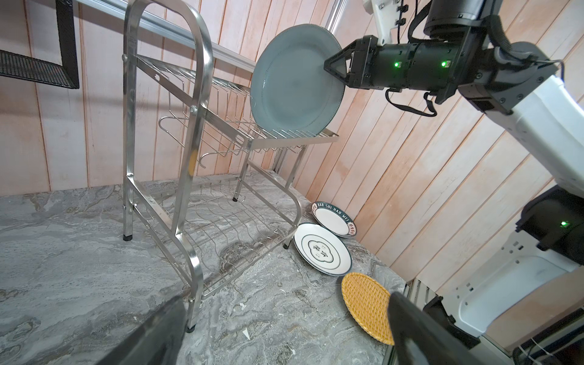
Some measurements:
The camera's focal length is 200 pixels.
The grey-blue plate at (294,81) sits 43 centimetres from the gripper's fingertips.
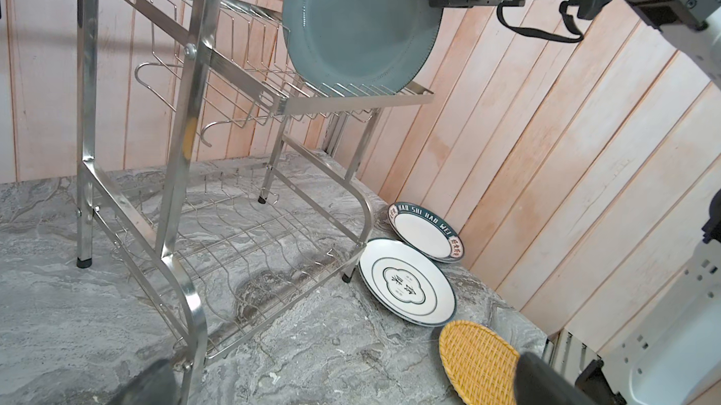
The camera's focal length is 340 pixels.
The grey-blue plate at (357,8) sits 40 centimetres from the gripper's fingertips.
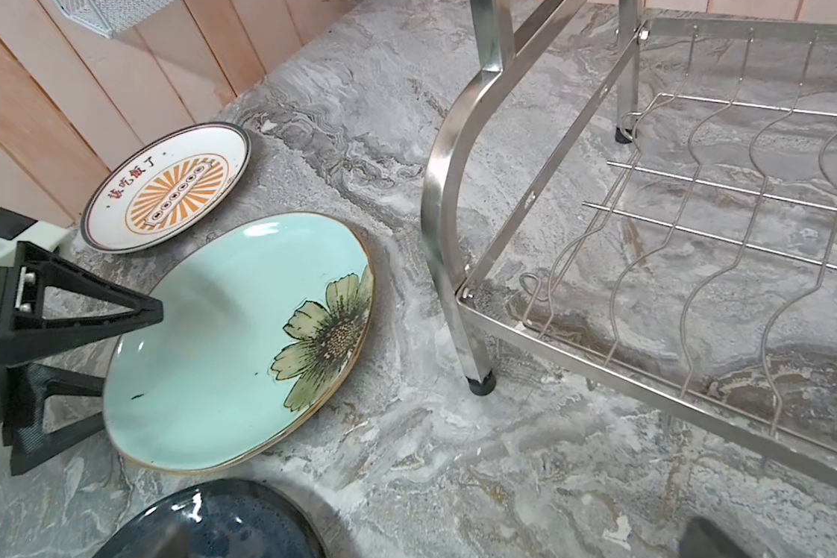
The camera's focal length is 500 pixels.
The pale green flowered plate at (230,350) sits 30 centimetres from the gripper's fingertips.
